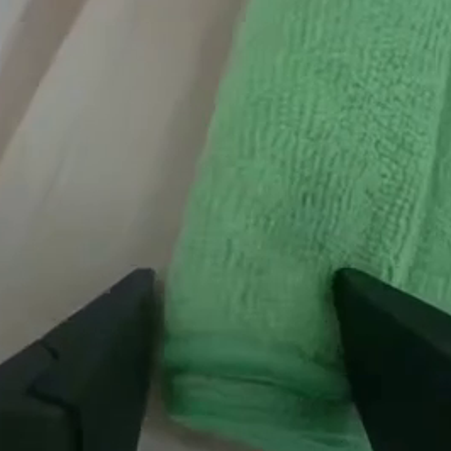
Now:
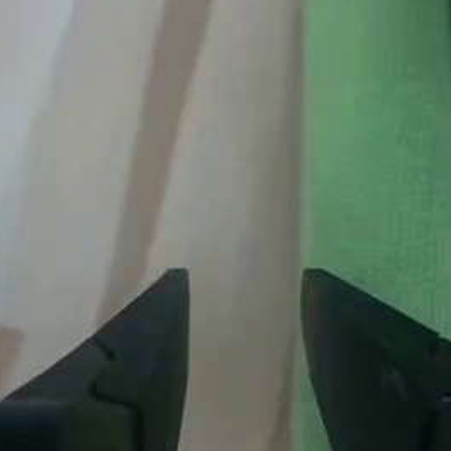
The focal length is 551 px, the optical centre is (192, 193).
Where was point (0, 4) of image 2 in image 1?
out of view
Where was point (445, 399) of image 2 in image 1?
on the gripper
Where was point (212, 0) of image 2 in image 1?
out of view
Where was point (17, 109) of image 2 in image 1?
out of view
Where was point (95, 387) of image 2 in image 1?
on the gripper
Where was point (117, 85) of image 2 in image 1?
out of view
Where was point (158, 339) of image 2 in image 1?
on the gripper
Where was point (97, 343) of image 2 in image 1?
on the gripper
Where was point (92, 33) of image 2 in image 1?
out of view
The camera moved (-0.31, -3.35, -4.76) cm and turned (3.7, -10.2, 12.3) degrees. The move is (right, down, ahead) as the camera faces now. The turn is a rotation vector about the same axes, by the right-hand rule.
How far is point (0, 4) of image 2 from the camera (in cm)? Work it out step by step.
Same point in image 1: out of view, so can't triangulate
Estimated depth ≈ 19.9 cm
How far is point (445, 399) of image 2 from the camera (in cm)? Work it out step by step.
Same point in image 1: it moves with the camera, so can't triangulate
Estimated depth ≈ 6.0 cm
